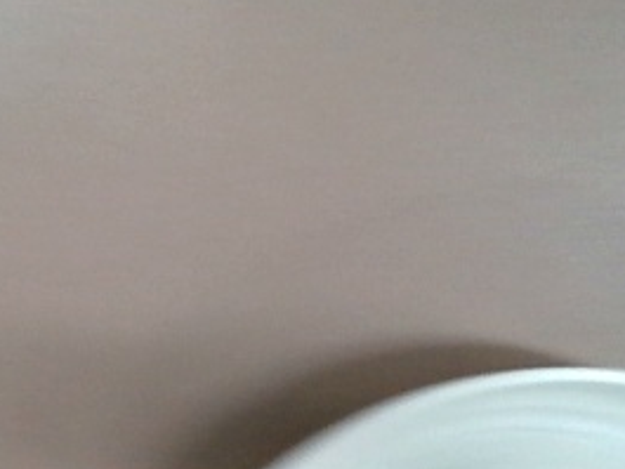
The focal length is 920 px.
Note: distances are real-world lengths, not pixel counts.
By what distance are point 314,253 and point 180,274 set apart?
1.25 inches

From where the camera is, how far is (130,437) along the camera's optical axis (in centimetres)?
21.1

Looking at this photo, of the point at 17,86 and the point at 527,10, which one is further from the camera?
the point at 527,10

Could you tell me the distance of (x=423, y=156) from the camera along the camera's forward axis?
0.724 ft

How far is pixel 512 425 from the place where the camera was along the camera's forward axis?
220 millimetres

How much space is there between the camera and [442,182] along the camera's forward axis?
0.728 ft

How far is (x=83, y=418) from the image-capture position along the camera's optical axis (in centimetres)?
20.9

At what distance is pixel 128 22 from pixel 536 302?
4.57 inches

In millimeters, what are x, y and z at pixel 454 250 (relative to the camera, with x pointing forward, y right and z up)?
(223, 32, -5)

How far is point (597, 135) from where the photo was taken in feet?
0.75

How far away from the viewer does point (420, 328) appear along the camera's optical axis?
0.732ft

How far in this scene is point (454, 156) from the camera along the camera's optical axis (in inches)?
8.74

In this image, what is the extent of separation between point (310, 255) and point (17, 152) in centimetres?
7.1

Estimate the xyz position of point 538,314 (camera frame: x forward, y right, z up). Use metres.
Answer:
(0.229, 0.053, -0.020)

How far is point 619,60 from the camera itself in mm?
228

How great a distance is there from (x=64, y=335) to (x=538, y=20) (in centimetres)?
13.1

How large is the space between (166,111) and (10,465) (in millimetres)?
91

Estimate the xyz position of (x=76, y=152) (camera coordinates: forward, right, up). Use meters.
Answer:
(0.205, -0.054, 0.019)

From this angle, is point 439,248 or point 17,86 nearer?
point 17,86

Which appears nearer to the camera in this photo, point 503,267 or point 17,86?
point 17,86
